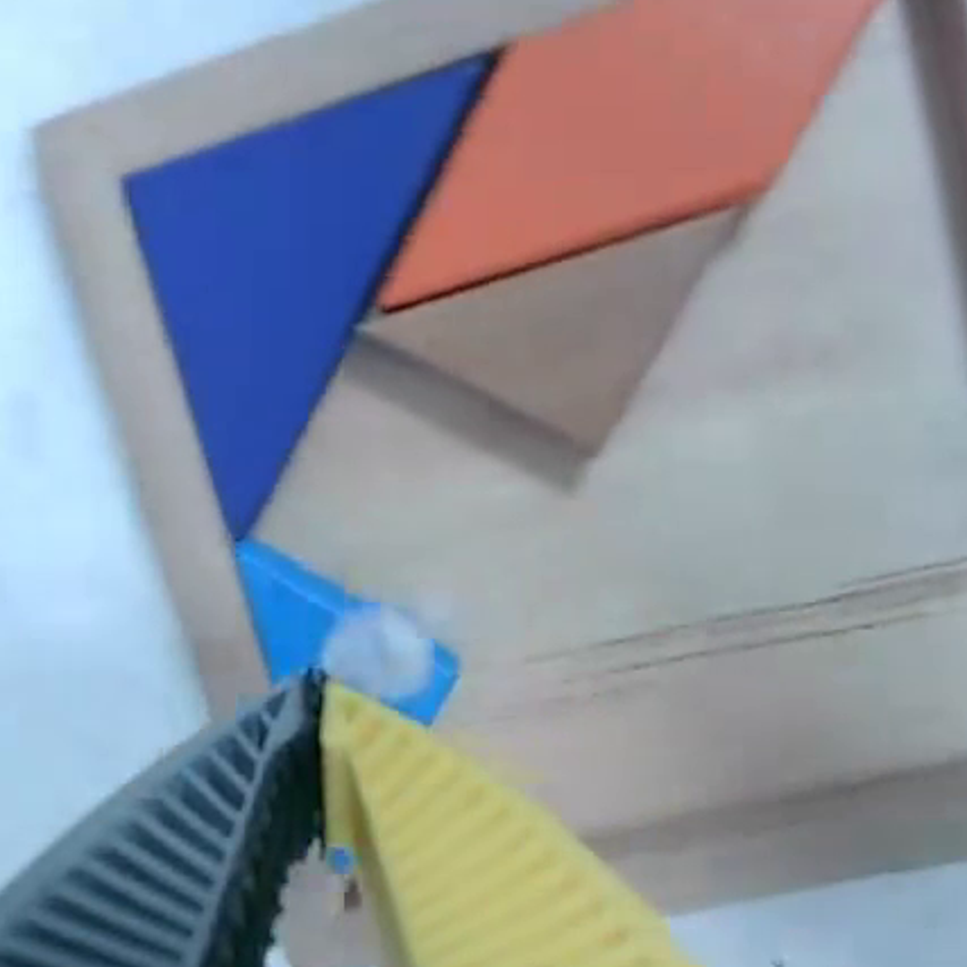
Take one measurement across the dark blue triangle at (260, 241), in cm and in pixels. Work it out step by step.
Actual size ≈ 3.4 cm
Edge pixels: (133, 174), (372, 300)
Size in pixels = √((372 - 133)² + (300 - 174)²) = 270 px
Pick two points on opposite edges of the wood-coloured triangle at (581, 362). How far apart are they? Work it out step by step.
Actual size ≈ 2.3 cm
Edge pixels: (551, 263), (606, 440)
Size in pixels = √((606 - 551)² + (440 - 263)²) = 185 px
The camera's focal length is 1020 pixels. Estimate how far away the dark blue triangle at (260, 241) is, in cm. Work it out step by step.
Depth = focal length · actual size / size in pixels = 1020 · 3.4 / 270 = 12.8 cm
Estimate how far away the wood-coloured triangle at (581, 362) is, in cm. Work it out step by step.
Depth = focal length · actual size / size in pixels = 1020 · 2.3 / 185 = 12.7 cm
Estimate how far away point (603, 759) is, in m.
0.141
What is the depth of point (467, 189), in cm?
12.4
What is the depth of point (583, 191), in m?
0.122
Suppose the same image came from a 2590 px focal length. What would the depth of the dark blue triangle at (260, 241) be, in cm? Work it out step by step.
Depth = focal length · actual size / size in pixels = 2590 · 3.4 / 270 = 32.6 cm
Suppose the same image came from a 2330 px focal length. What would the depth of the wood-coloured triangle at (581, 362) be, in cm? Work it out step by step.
Depth = focal length · actual size / size in pixels = 2330 · 2.3 / 185 = 29.0 cm
